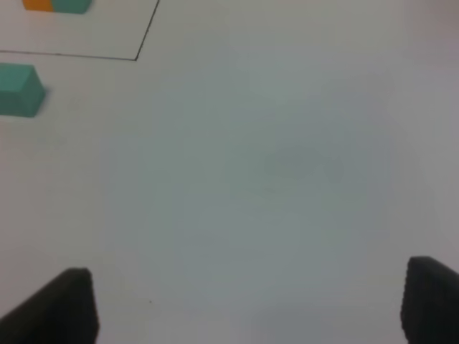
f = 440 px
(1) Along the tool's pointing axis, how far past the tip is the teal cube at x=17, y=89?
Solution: 35.6 centimeters
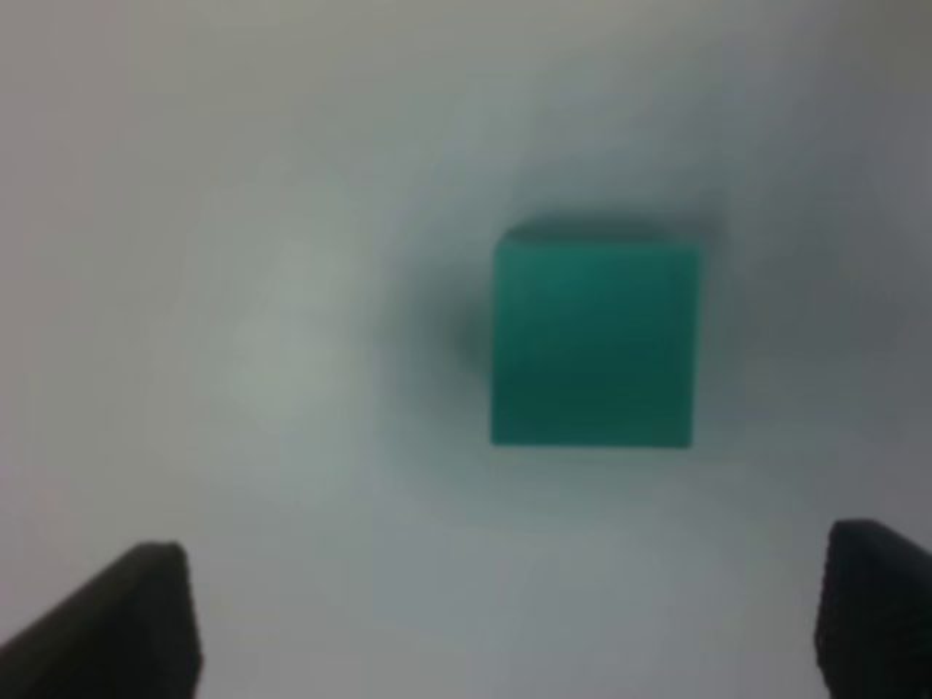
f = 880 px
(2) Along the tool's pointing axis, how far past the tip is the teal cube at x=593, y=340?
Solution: 5.8 centimeters
